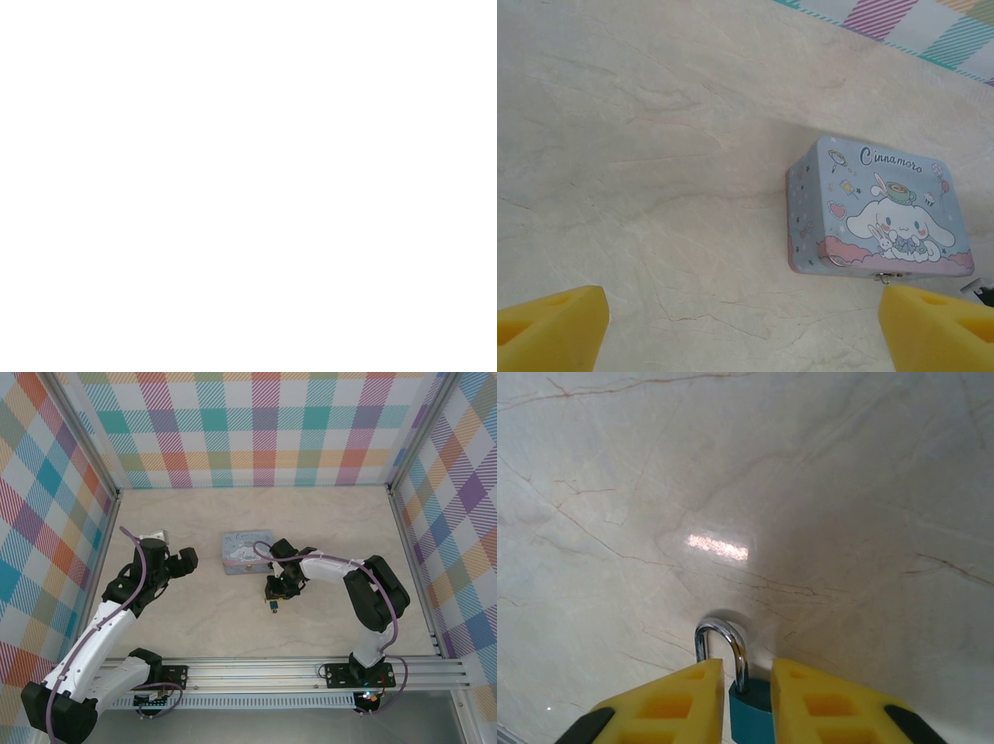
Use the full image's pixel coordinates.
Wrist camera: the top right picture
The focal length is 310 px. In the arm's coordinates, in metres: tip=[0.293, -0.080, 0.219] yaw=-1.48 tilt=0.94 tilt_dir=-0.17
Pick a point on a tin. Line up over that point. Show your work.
Tin: pixel (877, 210)
Where the gripper would land: (664, 321)
Gap right in the image: about 0.179 m
Gap up in the image: about 0.096 m
Image right, in the arm's axes = (cos(yaw), sin(yaw)) = (cos(-1.48), sin(-1.48)) = (0.091, -0.996)
Image up, in the arm's axes = (-sin(yaw), cos(yaw)) = (0.996, 0.091)
Move = gap right * image right + gap up * image up = 0.179 * (0.091, -0.996) + 0.096 * (0.996, 0.091) = (0.112, -0.170) m
Goal = tip + move = (0.293, -0.080) + (0.112, -0.170) = (0.405, -0.250) m
Distance to move = sqrt(0.112^2 + (-0.170)^2) = 0.204 m
Lined up before the move (within 0.02 m)? 0.204 >= 0.02, so no
